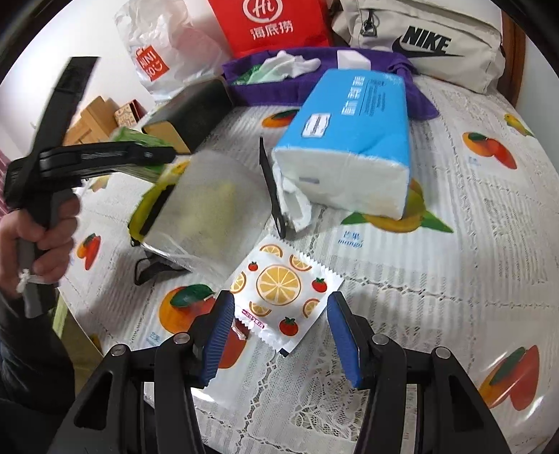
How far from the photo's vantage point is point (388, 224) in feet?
0.486

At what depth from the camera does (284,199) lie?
14.7 cm

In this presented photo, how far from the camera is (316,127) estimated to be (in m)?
0.137

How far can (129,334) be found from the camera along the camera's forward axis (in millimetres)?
150

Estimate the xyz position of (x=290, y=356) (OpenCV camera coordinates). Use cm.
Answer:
(0.7, 7.8, 11.8)

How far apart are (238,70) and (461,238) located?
0.476m

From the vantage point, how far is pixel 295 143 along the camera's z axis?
135 millimetres

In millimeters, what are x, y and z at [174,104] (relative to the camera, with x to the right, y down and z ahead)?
(-143, -170, 247)

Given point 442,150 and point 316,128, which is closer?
point 316,128

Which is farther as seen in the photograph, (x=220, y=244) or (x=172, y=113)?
(x=172, y=113)

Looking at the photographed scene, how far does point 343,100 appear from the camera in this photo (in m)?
0.148

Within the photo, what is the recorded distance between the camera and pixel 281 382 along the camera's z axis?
11.0 centimetres

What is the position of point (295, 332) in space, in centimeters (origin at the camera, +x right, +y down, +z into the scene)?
(1.0, 6.5, 12.6)

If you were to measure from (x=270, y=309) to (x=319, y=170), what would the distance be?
0.096 m

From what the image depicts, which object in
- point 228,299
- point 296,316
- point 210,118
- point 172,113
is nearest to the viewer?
point 228,299

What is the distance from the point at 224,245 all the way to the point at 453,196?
0.195 metres

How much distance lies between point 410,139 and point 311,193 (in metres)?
0.133

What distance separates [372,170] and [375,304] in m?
0.081

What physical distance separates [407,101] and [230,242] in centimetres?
24.5

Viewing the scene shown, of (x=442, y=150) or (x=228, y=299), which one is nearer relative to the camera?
(x=228, y=299)

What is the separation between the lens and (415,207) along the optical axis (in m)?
0.150

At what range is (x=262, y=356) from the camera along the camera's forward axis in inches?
4.80

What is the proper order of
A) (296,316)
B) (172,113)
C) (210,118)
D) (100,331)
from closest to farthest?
(296,316)
(100,331)
(172,113)
(210,118)
